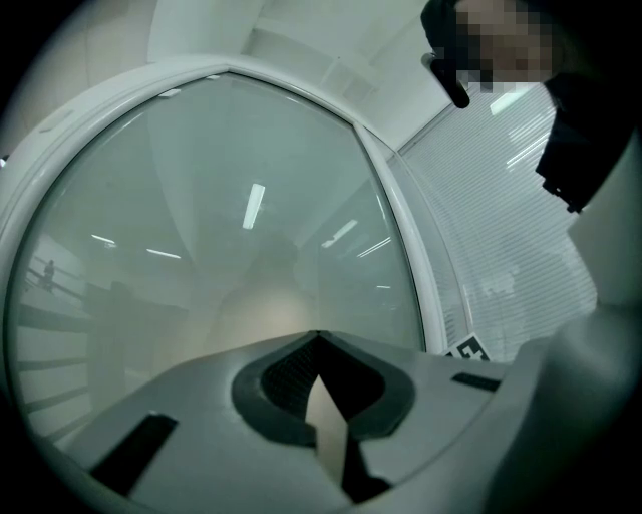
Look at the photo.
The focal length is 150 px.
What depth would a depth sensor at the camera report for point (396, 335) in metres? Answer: That's 0.283 m.
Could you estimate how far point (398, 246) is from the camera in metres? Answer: I'd estimate 0.461 m.
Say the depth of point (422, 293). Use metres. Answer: That's 0.376 m.
